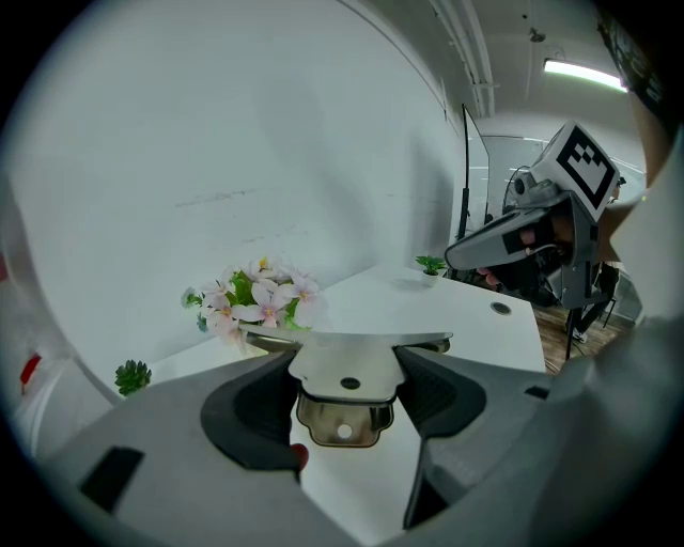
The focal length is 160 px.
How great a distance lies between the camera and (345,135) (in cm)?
47.0

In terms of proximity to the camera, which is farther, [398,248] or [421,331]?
[398,248]

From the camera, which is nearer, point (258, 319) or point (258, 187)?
point (258, 319)

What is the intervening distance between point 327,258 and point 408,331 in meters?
0.352

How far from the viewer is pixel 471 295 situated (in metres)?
0.431

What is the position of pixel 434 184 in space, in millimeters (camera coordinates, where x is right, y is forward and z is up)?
(751, 1129, 725)

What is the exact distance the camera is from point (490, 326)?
0.987 feet

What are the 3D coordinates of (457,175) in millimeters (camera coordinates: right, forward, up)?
(1523, 1685, 1282)

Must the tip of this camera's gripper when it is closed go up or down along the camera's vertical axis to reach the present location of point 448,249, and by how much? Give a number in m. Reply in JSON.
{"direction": "up", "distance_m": 0.077}

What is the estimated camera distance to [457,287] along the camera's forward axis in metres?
0.479

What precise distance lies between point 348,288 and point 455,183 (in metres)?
2.125

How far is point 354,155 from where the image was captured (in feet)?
1.710

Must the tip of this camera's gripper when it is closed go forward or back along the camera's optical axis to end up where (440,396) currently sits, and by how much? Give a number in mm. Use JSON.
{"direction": "back", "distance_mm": 48}

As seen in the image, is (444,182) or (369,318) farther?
(444,182)

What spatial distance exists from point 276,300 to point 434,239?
150.5 centimetres

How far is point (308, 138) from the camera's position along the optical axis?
0.391 m

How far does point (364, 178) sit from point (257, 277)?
56.3 centimetres

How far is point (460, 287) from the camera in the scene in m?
0.478

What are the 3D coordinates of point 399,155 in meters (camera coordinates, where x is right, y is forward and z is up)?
(0.292, 0.710, 0.611)

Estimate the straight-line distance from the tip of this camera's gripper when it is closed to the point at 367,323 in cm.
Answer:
26.4

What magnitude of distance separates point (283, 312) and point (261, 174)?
0.350 metres

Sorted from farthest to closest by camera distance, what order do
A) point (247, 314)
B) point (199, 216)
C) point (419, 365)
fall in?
point (199, 216)
point (247, 314)
point (419, 365)

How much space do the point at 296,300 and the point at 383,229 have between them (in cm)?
64.4

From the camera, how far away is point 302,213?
45.1 centimetres

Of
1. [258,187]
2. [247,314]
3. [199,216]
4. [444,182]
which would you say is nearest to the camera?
[247,314]

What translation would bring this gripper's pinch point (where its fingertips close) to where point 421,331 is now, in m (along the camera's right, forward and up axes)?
(0.165, 0.213, -0.078)

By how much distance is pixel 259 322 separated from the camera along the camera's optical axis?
180 millimetres
